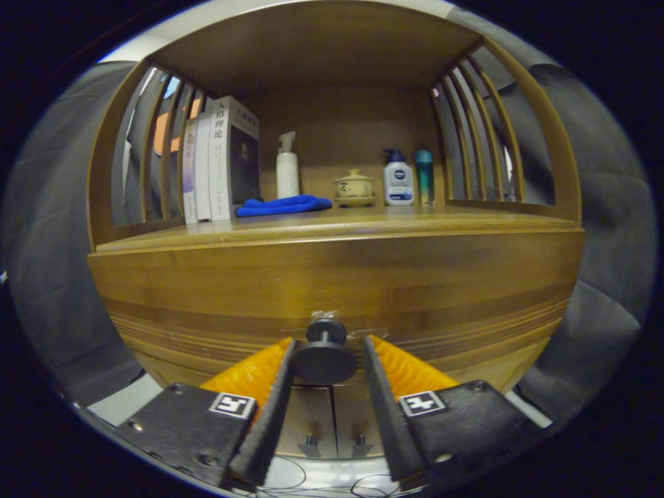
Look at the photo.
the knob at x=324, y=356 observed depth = 10.4 centimeters
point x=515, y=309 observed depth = 13.3 centimeters
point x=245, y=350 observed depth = 14.4 centimeters
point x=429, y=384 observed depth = 7.6 centimeters
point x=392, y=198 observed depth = 43.9 centimeters
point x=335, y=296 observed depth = 13.5 centimeters
